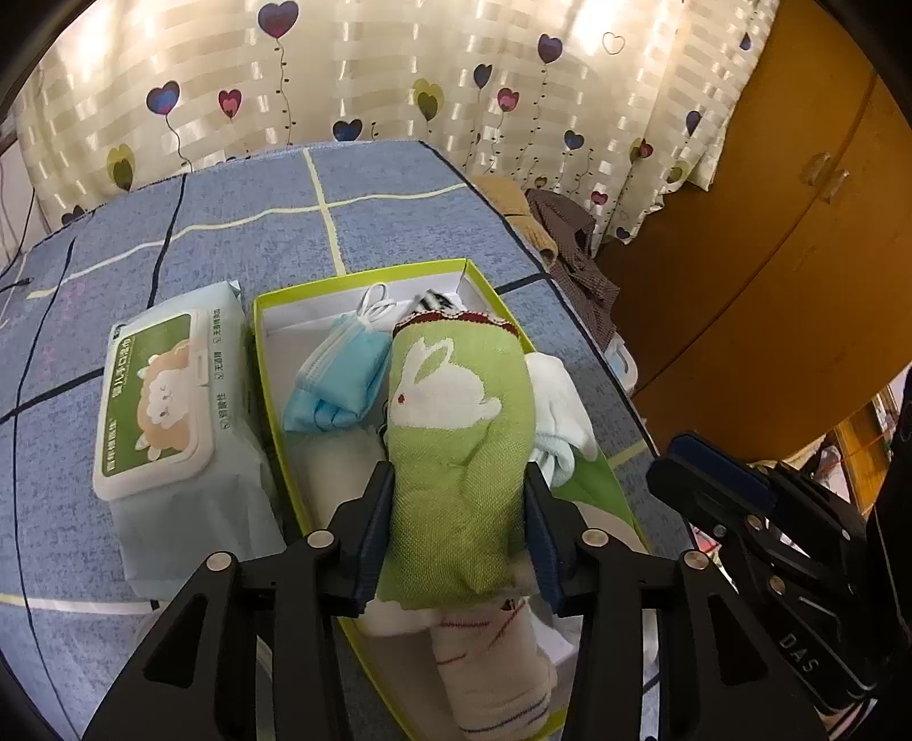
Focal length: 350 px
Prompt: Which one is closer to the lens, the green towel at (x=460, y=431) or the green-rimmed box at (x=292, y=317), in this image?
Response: The green towel

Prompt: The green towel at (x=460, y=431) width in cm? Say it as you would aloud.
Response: Five centimetres

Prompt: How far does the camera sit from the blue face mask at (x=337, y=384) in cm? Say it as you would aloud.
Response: Fourteen centimetres

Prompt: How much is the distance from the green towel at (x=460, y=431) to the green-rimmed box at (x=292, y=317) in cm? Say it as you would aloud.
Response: Fifteen centimetres

